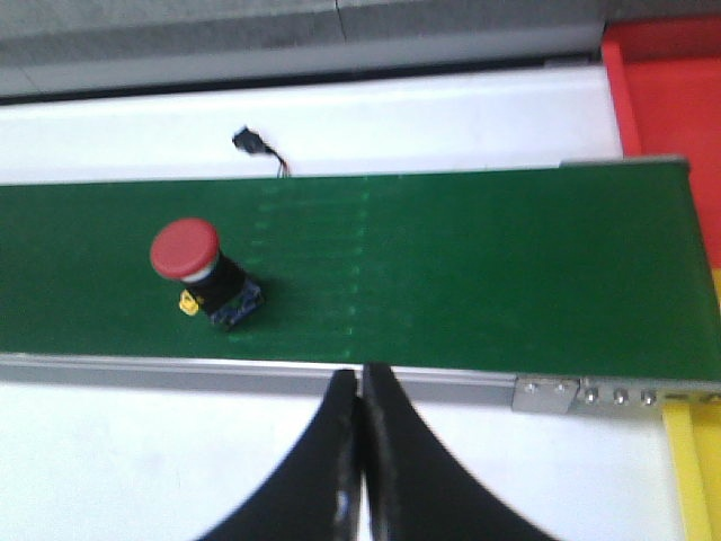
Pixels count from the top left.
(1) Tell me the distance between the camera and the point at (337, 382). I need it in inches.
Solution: It's about 4 inches away.
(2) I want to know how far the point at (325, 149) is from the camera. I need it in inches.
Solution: The depth is 20 inches.
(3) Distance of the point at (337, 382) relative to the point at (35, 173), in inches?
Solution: Close to 22 inches.
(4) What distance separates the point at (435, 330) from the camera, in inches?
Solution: Maybe 13 inches.
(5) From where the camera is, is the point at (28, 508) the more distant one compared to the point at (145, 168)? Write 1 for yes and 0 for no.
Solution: 0
